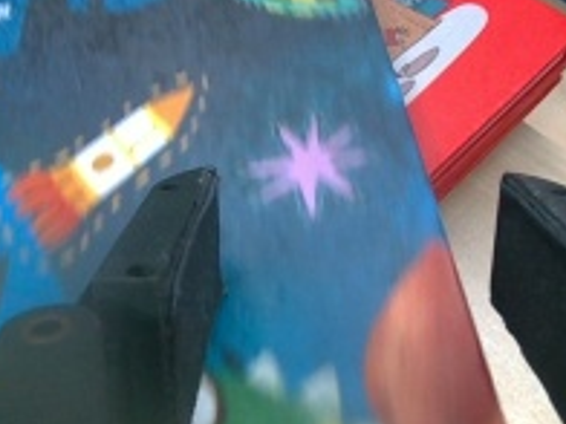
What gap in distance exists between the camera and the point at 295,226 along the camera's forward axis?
0.326 ft

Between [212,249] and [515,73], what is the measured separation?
0.087 m

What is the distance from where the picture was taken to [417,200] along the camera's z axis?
10.1 centimetres

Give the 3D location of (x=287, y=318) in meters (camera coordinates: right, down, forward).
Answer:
(0.001, 0.016, 0.092)

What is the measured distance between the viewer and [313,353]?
0.090m

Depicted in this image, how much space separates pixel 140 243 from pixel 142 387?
1.6 centimetres

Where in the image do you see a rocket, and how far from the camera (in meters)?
(111,162), 0.109 meters

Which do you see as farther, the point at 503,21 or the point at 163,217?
the point at 503,21

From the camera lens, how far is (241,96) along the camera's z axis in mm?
117

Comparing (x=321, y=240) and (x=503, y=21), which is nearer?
(x=321, y=240)

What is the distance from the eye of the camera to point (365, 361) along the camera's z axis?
8.9 centimetres

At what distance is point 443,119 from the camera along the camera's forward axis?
0.133 meters

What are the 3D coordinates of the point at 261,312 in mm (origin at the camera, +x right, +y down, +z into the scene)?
(-3, 15, 93)

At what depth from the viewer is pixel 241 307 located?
9.3 centimetres

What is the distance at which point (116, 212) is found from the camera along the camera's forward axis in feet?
0.336

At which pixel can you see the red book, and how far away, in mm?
[472,38], 143 mm

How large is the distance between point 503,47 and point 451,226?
4.8cm

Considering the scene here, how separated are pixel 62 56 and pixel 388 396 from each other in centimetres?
9.4

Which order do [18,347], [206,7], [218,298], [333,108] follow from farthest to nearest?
[206,7]
[333,108]
[218,298]
[18,347]
